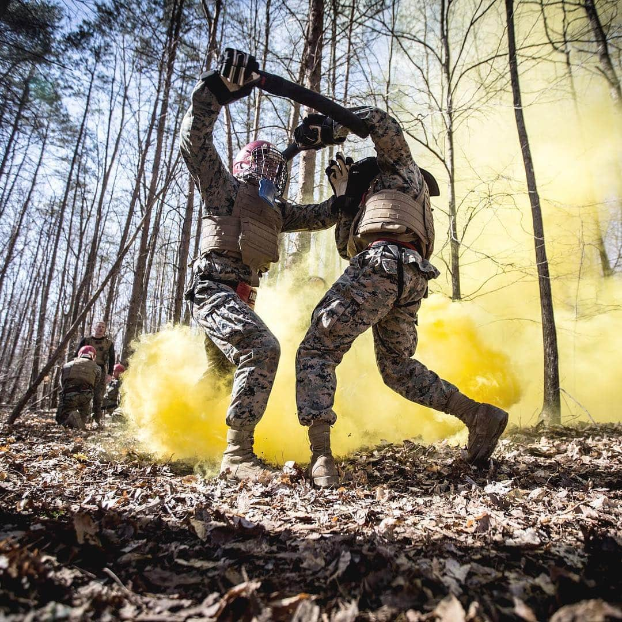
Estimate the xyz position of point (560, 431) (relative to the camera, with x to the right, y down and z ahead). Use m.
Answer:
(2.64, 1.28, 4.15)

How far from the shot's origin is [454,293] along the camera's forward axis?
603cm

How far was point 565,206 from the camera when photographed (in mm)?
6922

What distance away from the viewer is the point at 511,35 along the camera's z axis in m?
5.59

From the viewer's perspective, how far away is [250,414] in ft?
8.67

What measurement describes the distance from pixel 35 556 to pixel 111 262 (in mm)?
20148

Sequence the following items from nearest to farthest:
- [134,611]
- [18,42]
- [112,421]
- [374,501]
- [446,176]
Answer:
[134,611] < [374,501] < [18,42] < [446,176] < [112,421]

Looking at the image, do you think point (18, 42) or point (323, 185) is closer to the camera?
point (18, 42)

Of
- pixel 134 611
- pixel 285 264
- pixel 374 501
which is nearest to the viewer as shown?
pixel 134 611

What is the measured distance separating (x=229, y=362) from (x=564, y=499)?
265cm

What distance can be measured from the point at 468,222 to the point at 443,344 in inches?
94.8

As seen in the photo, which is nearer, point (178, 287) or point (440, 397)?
point (440, 397)

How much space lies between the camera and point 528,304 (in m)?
6.93

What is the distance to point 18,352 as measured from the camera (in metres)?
31.1

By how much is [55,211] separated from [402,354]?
16.8 metres

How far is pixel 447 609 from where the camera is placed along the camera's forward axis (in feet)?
3.35

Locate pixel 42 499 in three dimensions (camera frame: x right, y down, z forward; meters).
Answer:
(-1.45, 1.02, 2.12)

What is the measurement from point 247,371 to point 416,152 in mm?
6490

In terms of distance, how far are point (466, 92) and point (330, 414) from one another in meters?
6.51

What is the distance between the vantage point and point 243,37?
27.5ft

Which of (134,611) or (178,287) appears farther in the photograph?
(178,287)

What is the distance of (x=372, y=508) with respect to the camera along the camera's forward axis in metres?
2.03

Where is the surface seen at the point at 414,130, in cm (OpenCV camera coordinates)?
(193, -335, 728)
